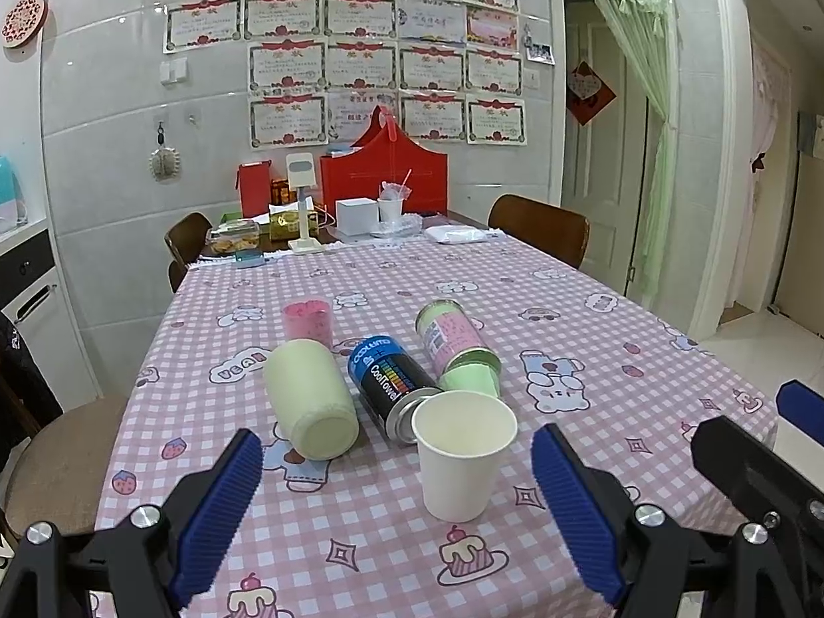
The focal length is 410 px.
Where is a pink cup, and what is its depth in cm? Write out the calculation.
Location: (309, 321)
Edge pixels: (283, 324), (331, 324)
Apparent size = 331 - 283 = 48 px
Real size ≈ 6.0 cm
Distance from the camera = focal length × real size / apparent size = 410 × 6.0 / 48 = 51.2 cm
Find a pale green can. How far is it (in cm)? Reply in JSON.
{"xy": [312, 401], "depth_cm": 33.2}
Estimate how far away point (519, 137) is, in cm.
154.9
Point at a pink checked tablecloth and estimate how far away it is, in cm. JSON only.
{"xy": [392, 571], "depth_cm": 25.2}
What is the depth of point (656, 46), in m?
1.490
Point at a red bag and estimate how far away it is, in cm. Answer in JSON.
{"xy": [385, 172], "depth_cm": 124.7}
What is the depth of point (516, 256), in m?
0.913
